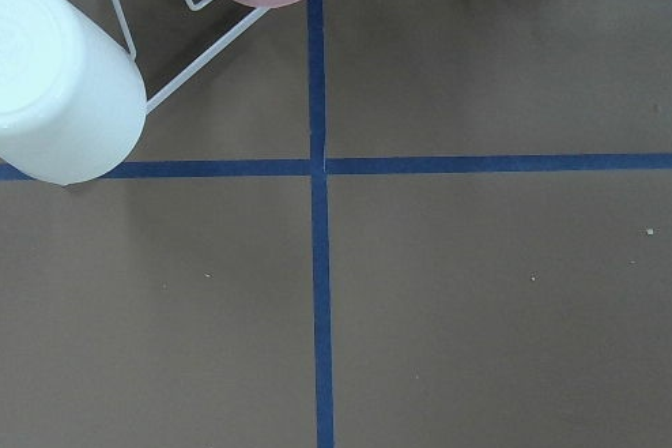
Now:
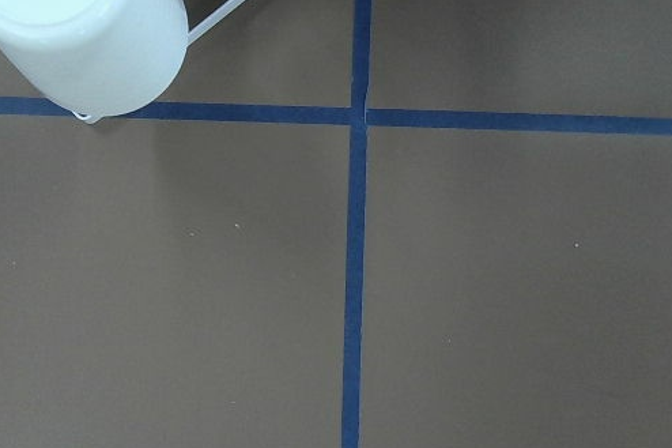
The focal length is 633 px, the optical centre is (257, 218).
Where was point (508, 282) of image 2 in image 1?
[470, 317]
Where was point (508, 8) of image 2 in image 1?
[452, 59]
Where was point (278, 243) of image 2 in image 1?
[247, 290]
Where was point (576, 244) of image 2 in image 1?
[532, 277]
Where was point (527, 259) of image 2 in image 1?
[486, 294]
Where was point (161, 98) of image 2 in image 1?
[128, 160]
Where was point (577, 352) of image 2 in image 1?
[541, 381]
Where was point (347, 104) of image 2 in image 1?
[307, 155]
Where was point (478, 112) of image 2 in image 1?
[430, 157]
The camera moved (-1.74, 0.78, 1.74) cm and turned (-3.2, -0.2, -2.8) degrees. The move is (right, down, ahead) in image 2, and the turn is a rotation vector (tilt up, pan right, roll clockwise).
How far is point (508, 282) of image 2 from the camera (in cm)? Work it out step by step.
Match in image 1: (470, 317)
Lens distortion: small
With the camera's turn undone = (470, 317) rotated by (3.2, 0.2, 2.8) degrees = (467, 291)
Parallax in x = 467 - 508 = -41 px
Pixels from centre = 467 - 257 = 210 px
Depth = (focal length · move right - pixels from centre · move ahead) / parallax = (633 · (-1.74) - 210 · 1.74) / (-41) = (-1101.42 - 365.4) / (-41) = -1466.82 / (-41) = 35.8 cm
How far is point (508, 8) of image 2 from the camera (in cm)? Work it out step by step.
Match in image 1: (452, 59)
Lens distortion: small
With the camera's turn undone = (452, 59) rotated by (3.2, 0.2, 2.8) degrees = (466, 31)
Parallax in x = 466 - 508 = -42 px
Pixels from centre = 466 - 257 = 209 px
Depth = (focal length · move right - pixels from centre · move ahead) / parallax = (633 · (-1.74) - 209 · 1.74) / (-42) = (-1101.42 - 363.66) / (-42) = -1465.08 / (-42) = 34.9 cm
